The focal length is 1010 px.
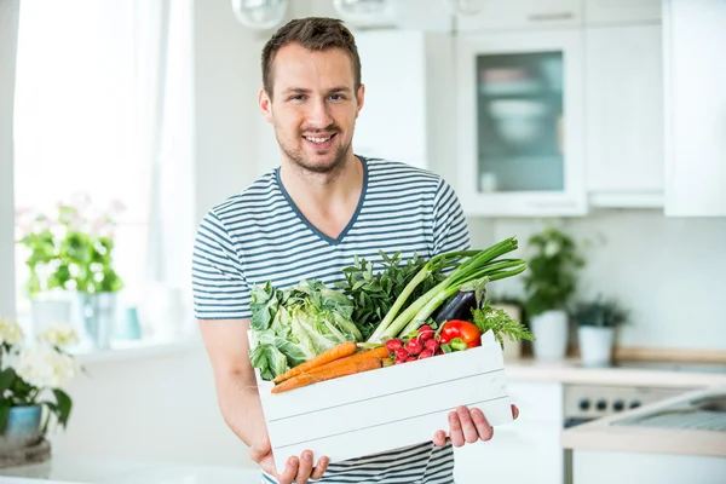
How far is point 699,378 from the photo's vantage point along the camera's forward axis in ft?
12.8

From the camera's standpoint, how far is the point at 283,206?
1826 millimetres

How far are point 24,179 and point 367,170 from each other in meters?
2.16

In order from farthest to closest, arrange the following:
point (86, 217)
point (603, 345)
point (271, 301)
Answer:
point (603, 345) → point (86, 217) → point (271, 301)

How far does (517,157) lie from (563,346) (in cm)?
85

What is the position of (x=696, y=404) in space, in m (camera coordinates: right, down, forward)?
(0.98, 0.48, 2.98)

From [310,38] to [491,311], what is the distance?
1.83ft

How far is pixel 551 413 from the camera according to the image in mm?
4012

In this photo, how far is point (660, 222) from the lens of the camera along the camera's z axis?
4.59 meters

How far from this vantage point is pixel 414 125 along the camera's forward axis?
168 inches

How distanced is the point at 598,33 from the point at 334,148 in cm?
279

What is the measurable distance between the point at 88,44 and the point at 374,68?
118cm

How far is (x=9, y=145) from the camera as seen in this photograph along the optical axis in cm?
312

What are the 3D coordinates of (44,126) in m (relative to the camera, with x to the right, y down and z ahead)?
(-1.17, -0.43, 3.73)

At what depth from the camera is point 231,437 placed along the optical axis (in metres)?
4.52

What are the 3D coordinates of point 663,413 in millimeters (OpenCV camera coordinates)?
(828, 471, 2791)

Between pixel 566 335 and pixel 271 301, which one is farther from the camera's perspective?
pixel 566 335

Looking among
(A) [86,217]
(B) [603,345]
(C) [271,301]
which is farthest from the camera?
(B) [603,345]

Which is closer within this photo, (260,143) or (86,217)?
(86,217)

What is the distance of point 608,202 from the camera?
430 cm

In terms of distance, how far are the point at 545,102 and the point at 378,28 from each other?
80 cm

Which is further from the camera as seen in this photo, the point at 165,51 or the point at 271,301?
the point at 165,51

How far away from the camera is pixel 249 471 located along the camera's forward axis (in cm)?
254
